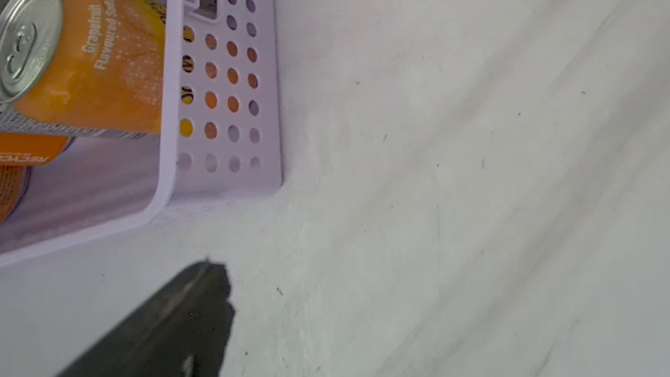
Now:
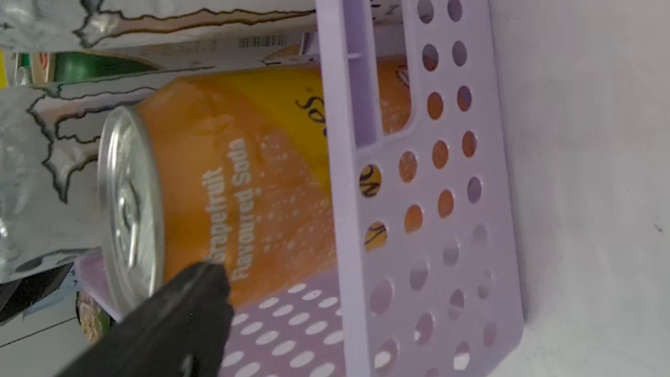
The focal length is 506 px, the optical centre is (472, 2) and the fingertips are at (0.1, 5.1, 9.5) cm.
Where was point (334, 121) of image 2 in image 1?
out of view
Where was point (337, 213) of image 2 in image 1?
[167, 46]
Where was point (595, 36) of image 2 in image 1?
out of view
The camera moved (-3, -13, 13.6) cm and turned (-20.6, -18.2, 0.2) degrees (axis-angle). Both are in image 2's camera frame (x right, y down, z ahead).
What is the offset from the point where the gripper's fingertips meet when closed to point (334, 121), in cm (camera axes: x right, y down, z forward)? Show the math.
Same point in image 1: out of view, so can't triangulate
Depth ~ 13.5 cm
Right of the camera ~ -3.7 cm
Down from the camera ~ 3.0 cm
From the fingertips = (right, down, depth) - fingertips = (-3.7, 3.0, 13.5) - (0.1, 5.1, 9.5) = (-3.8, -2.1, 4.0) cm
Between the fingers? no
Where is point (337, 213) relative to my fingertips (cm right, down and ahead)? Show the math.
Same point in image 1: (167, 46)
Lens distortion: small
With the camera's turn undone = (167, 46) rotated by (20.6, 18.2, -0.2) degrees = (351, -134)
Shift in y = -134 - 213 = -347 px
Pixels from centre = -134 - 2 = -136 px
Depth = (focal length * move down - pixels from centre * move ahead) / shift = (506 * (-13) - (-136) * 13.6) / (-347) = (-6578 - (-1849.6)) / (-347) = -4728.4 / (-347) = 13.6 cm
Right of the camera ~ -3.6 cm
Down from the camera ~ 5.3 cm
From the fingertips = (right, down, depth) - fingertips = (-3.6, 5.3, 13.6) - (0.1, 5.1, 9.5) = (-3.7, 0.2, 4.1) cm
Between the fingers? no
